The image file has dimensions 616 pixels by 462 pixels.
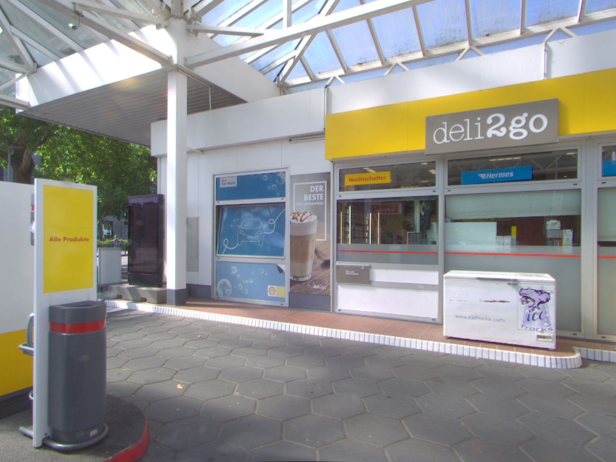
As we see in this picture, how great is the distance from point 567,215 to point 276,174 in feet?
16.8

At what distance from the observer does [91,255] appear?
282cm

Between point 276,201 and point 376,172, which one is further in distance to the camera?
point 376,172

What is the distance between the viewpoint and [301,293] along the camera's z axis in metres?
7.57

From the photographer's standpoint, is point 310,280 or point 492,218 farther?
point 310,280

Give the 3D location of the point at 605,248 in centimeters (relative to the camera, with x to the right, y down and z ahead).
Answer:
(419, 24, 542)

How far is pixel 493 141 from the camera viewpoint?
575cm

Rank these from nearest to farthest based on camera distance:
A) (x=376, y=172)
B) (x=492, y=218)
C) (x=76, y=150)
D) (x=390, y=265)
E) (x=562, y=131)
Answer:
(x=562, y=131), (x=492, y=218), (x=390, y=265), (x=376, y=172), (x=76, y=150)

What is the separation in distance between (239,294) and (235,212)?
5.84ft

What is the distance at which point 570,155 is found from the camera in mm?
6694

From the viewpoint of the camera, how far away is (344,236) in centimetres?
800

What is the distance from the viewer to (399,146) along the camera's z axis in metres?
6.45

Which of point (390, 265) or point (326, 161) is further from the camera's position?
point (326, 161)

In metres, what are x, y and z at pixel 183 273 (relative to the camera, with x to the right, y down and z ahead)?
(-2.67, 0.88, 8.05)

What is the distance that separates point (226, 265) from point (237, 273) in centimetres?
37

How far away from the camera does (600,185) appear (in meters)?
5.47

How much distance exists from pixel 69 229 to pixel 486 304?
5.01m

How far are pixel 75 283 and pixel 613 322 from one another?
6556 millimetres

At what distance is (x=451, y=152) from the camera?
6.04 meters

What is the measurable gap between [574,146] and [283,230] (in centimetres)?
512

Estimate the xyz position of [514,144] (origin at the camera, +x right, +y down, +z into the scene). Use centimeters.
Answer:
(304, -122, 563)

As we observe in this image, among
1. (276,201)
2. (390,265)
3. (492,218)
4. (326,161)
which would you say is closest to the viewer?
(492,218)

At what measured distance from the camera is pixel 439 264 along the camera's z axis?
6455mm
